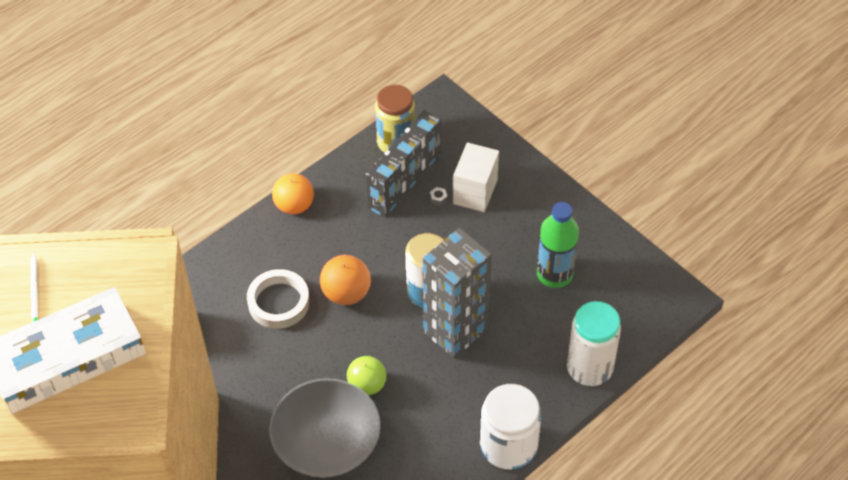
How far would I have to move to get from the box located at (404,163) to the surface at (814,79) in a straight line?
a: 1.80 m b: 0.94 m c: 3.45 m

a

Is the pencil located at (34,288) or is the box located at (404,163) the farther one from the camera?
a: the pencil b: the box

b

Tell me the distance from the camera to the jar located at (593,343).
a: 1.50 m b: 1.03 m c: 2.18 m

c

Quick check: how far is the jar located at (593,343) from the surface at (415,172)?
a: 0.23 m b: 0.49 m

b

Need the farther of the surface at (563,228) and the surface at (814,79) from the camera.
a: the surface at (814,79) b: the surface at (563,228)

a

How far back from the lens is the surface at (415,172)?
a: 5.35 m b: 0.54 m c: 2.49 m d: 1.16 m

c

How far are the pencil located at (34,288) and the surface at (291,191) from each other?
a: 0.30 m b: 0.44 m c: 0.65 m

c

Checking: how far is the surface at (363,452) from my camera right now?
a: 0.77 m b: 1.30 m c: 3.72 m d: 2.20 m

d

